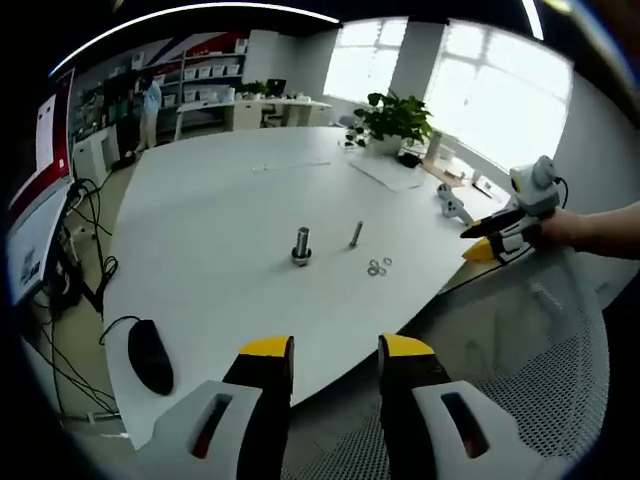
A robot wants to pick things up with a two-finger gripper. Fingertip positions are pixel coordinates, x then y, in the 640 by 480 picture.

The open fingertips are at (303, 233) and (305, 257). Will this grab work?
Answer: Yes

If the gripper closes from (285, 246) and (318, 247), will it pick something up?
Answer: Yes

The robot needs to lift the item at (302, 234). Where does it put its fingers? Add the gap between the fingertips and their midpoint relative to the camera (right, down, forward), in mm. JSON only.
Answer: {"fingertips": [[284, 246], [319, 245]], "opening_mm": 59, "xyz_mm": [-52, 4, 347]}

